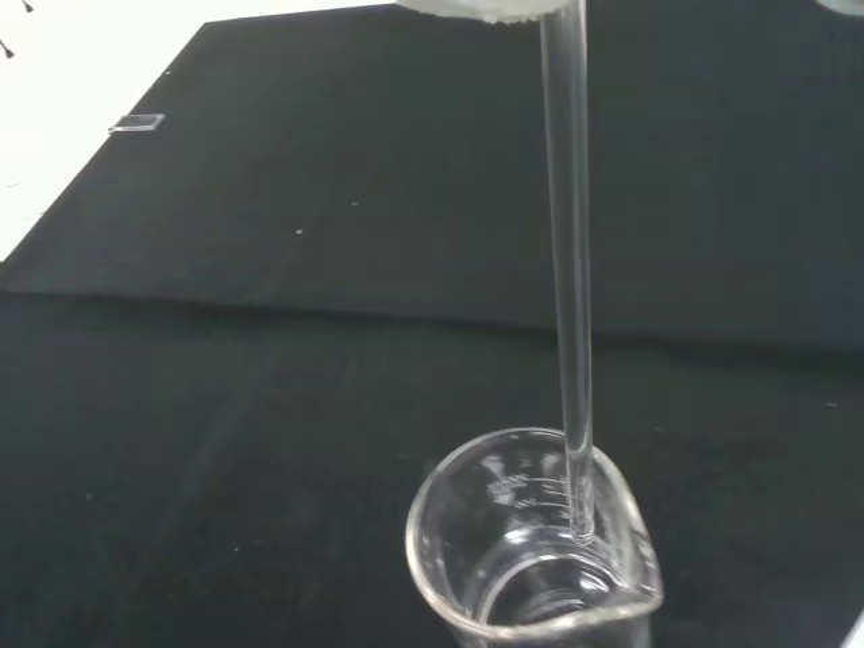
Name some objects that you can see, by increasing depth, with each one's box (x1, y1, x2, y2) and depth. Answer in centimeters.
clear glass beaker: [406, 428, 663, 648], 30.3 cm
small clear plastic piece: [109, 113, 165, 132], 66.6 cm

